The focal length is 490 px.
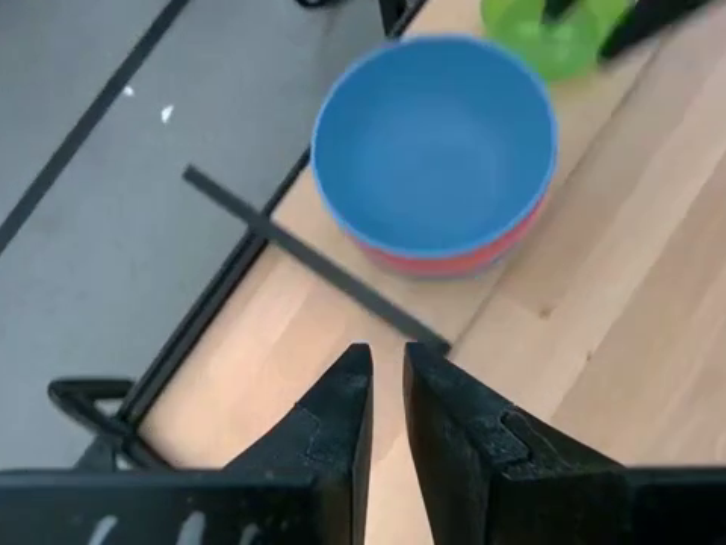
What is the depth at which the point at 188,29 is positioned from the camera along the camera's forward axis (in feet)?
5.234

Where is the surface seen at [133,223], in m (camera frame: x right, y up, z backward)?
(-0.709, 0.152, -1.490)

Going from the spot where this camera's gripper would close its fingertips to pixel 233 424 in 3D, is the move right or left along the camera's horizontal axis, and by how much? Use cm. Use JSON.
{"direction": "left", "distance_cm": 12.9}

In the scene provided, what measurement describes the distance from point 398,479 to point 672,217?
13.03 inches

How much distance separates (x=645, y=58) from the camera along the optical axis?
16.69 inches

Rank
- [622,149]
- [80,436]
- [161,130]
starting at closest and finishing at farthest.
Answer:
[622,149], [80,436], [161,130]

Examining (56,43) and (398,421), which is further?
(56,43)

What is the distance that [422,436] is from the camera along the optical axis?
0.088 metres

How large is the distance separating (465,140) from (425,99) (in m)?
0.041

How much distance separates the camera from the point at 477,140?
35.2 cm

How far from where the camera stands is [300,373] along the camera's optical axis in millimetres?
457

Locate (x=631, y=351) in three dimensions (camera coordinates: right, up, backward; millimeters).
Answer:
(226, -67, -417)

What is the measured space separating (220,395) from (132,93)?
145.8 centimetres

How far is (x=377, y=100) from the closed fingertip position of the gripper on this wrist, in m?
0.271

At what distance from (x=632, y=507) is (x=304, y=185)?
1.394 ft

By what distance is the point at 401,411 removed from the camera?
436mm

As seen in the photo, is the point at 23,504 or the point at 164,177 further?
the point at 164,177

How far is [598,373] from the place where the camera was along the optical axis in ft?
1.369

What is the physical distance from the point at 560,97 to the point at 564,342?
8.30 inches

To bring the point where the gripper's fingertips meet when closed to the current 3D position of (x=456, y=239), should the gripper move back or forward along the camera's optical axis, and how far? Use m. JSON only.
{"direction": "forward", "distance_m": 0.225}

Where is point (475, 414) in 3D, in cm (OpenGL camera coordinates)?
(1.6, -2.0, -6.9)

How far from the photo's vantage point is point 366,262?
0.417m

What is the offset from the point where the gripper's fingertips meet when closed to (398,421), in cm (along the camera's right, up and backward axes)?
(2.4, -11.2, -32.4)

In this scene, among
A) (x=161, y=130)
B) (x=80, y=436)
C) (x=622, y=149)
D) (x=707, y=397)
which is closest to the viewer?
(x=707, y=397)

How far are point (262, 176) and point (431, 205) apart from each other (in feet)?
3.870

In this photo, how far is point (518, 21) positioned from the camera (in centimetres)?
44.1

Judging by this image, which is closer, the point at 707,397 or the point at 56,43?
the point at 707,397
